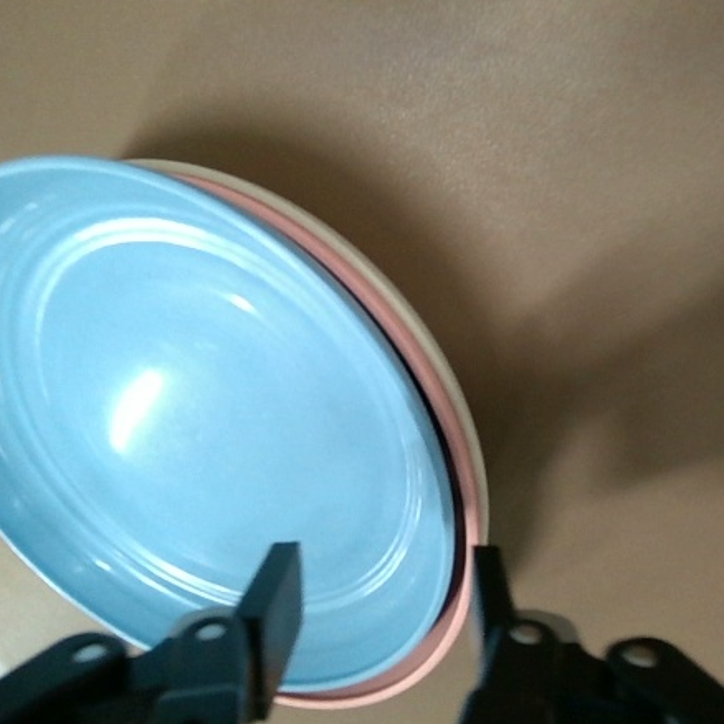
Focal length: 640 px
In the photo, the blue plate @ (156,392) is found to the left of the gripper.
From the look of it, the blue plate is 21.8 centimeters from the camera.
